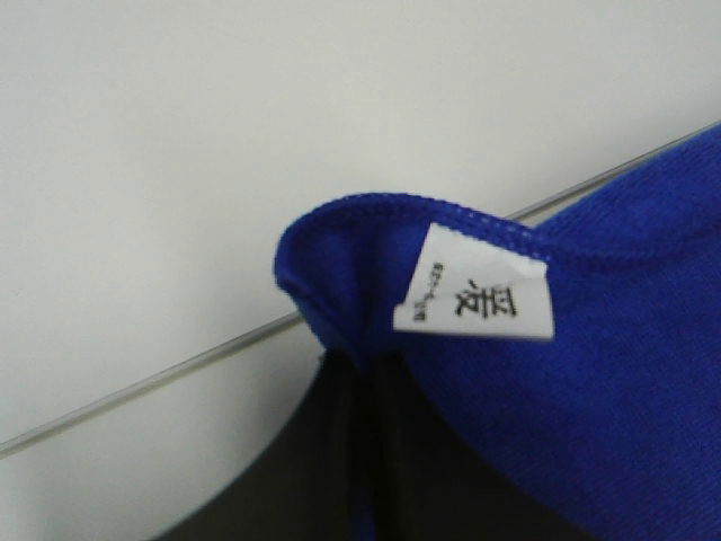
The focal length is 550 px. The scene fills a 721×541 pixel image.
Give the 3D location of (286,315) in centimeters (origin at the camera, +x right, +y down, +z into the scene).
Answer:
(-2.3, 2.3, 18.1)

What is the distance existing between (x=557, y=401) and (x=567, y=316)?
0.96 inches

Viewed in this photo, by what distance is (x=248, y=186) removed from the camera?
20.8 cm

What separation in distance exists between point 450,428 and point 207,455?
9.7 centimetres

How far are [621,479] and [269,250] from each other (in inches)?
4.90

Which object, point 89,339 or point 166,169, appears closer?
point 89,339

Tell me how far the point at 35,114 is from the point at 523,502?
9.28 inches

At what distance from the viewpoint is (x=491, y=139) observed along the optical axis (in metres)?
0.218

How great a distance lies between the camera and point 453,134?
0.220 meters

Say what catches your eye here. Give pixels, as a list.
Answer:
- white tag (475, 298)

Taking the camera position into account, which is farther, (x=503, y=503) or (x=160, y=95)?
(x=160, y=95)

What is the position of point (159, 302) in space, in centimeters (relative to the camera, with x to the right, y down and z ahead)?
(-6.5, 1.9, 18.4)

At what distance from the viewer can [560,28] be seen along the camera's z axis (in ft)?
0.825

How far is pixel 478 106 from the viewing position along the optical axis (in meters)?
0.227

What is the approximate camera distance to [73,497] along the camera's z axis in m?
0.153

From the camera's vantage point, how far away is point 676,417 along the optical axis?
0.499ft

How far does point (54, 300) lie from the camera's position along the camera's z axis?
18.5 centimetres
